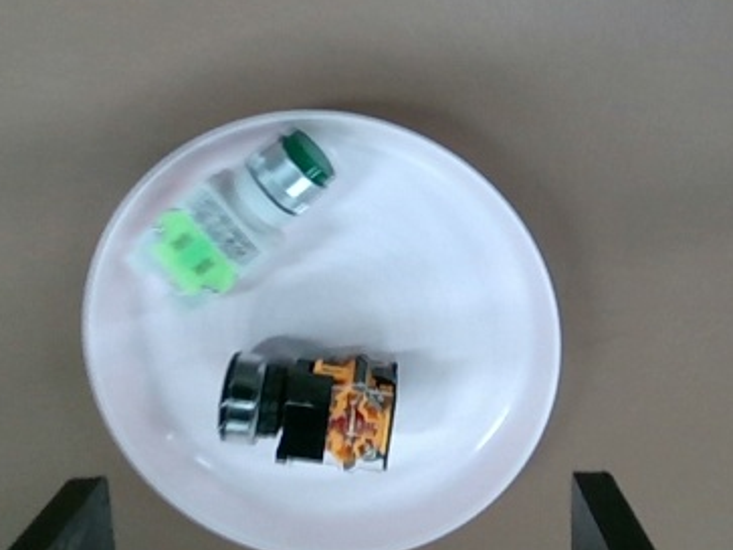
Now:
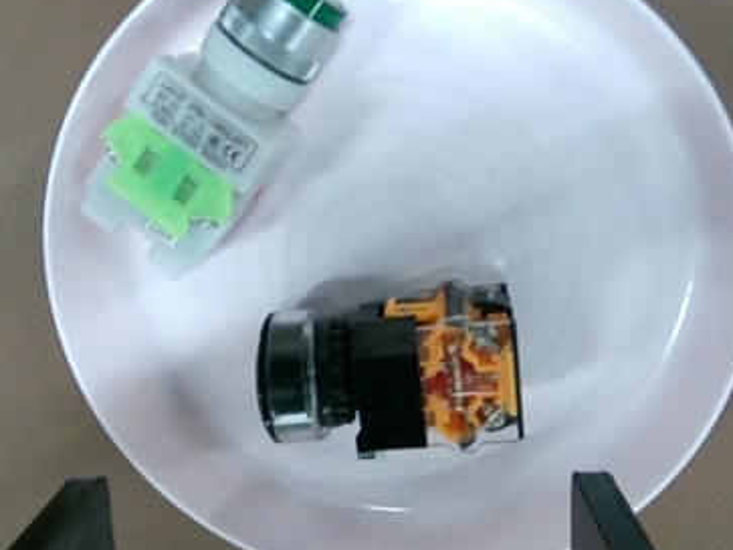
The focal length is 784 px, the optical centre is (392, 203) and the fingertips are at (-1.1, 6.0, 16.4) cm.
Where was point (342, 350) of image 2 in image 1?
[280, 389]
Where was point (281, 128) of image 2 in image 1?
[273, 235]
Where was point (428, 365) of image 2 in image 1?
[334, 411]
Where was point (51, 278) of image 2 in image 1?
[87, 293]
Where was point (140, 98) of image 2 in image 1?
[187, 203]
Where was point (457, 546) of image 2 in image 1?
[323, 533]
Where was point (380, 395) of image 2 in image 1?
[299, 424]
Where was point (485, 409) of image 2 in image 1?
[365, 446]
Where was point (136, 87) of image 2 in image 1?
[185, 194]
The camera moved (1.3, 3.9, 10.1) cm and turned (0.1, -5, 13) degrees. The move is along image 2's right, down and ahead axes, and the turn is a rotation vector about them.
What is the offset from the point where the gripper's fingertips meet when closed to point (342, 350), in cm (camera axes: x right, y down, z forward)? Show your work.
Same point in image 1: (280, 389)
Lens distortion: small
Without the rotation = (280, 389) rotated by (-0.1, 5, -13) degrees = (393, 402)
Parallax in y = 402 - 350 = 52 px
Pixels from centre = 402 - 203 = 199 px
Depth = (focal length * move down - pixels from centre * move ahead) / parallax = (784 * 3.9 - 199 * 10.1) / 52 = (3057.6 - 2009.9) / 52 = 1047.7 / 52 = 20.1 cm
Right of the camera = (x - centre x) * depth / focal length = (342 - 392) * 20.1 / 784 = -1.3 cm
Down from the camera = (y - centre y) * depth / focal length = (350 - 203) * 20.1 / 784 = 3.8 cm
From the fingertips = (right, down, depth) - fingertips = (-1.3, 3.8, 20.1) - (-1.1, 6.0, 16.4) = (-0.2, -2.2, 3.7) cm
Would the fingertips close on that exact spot? no
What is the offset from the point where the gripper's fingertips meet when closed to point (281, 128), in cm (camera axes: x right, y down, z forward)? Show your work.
Same point in image 1: (273, 235)
Lens distortion: small
Without the rotation = (273, 235) rotated by (-0.1, 5, -13) degrees = (352, 254)
Parallax in y = 254 - 128 = 126 px
Pixels from centre = 254 - 203 = 51 px
Depth = (focal length * move down - pixels from centre * move ahead) / parallax = (784 * 3.9 - 51 * 10.1) / 126 = (3057.6 - 515.1) / 126 = 2542.5 / 126 = 20.2 cm
Right of the camera = (x - centre x) * depth / focal length = (281 - 392) * 20.2 / 784 = -2.9 cm
Down from the camera = (y - centre y) * depth / focal length = (128 - 203) * 20.2 / 784 = -1.9 cm
From the fingertips = (right, down, depth) - fingertips = (-2.9, -1.9, 20.2) - (-1.1, 6.0, 16.4) = (-1.8, -7.9, 3.8) cm
Would the fingertips close on that exact spot? no
